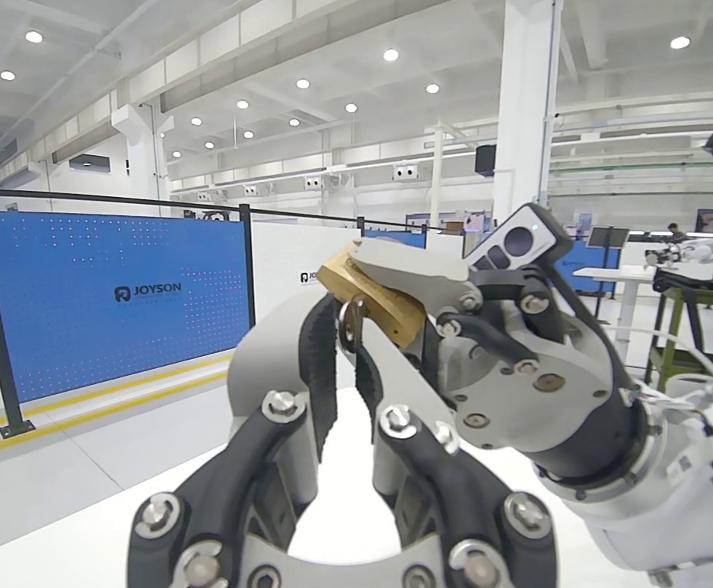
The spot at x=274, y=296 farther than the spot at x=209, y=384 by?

About 0.73 m

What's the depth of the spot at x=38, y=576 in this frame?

About 0.31 m

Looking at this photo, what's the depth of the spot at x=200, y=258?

About 2.40 m

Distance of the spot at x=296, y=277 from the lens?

About 3.15 m

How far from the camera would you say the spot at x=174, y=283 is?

About 2.26 m

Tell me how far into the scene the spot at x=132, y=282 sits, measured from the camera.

About 2.06 m

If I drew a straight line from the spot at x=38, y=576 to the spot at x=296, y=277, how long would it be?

About 2.88 m

